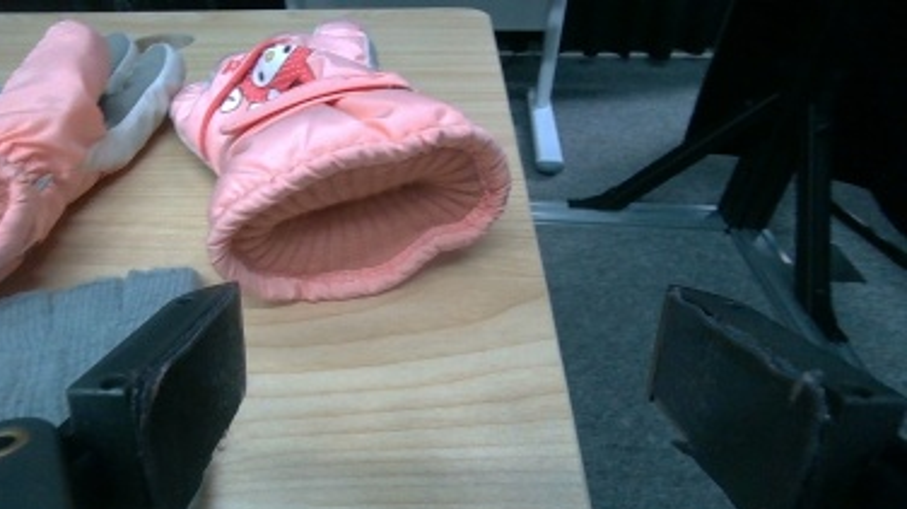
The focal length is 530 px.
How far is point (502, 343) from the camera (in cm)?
16.3
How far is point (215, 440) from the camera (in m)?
0.084
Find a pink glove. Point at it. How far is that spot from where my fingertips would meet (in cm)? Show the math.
Where the fingertips would meet: pixel (435, 329), depth: about 11.2 cm
Pink glove: pixel (363, 186), depth: about 15.8 cm
Ahead = object depth - fingertip depth = 15.8 - 11.2 = 4.6 cm
Right of the fingertips: about -1.8 cm
Down from the fingertips: about -4.0 cm
Straight-line distance = sqrt(ahead^2 + right^2 + down^2) = sqrt(4.6^2 + (-1.8)^2 + (-4.0)^2) = 6.4 cm
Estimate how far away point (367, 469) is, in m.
0.133
